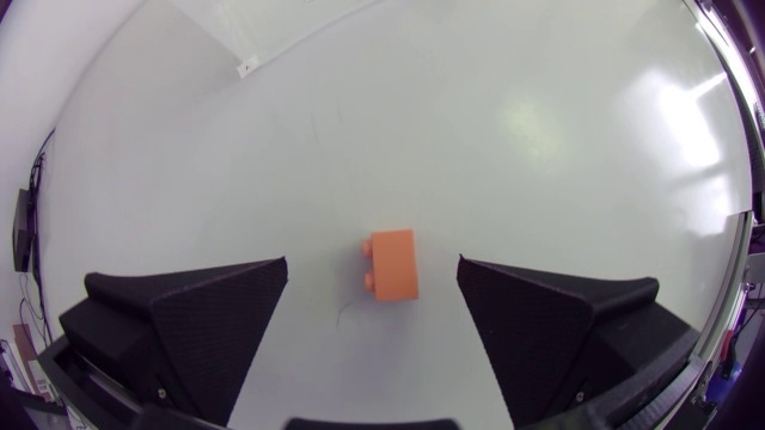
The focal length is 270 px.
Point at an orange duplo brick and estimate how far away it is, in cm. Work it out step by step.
Location: (392, 265)
Endpoints: (388, 229), (391, 301)
Size in pixels = √((391 − 388)² + (301 − 229)²) = 72 px
True size ≈ 3.2 cm
Depth = focal length × true size ÷ size in pixels = 270 × 3.2 ÷ 72 = 12.0 cm
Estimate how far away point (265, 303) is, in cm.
8.6
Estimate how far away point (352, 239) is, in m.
0.149
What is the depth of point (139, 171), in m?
0.180
